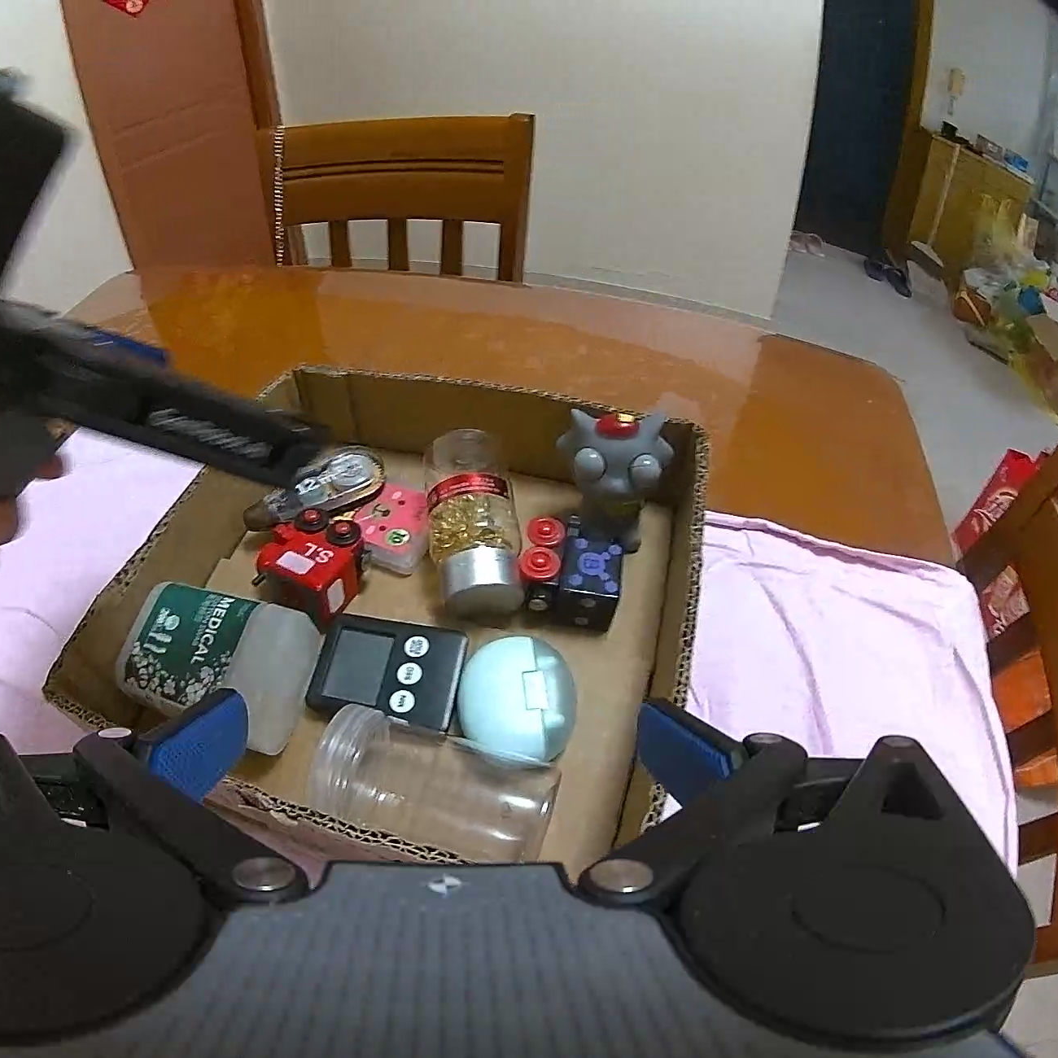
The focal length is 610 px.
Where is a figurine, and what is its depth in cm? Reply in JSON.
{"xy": [620, 456], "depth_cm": 28.9}
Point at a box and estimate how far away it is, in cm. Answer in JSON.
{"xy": [390, 413], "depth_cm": 36.6}
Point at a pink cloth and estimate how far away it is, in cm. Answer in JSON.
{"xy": [824, 644], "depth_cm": 29.0}
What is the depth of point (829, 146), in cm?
228.6
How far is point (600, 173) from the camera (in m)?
1.625
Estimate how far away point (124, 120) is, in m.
1.147
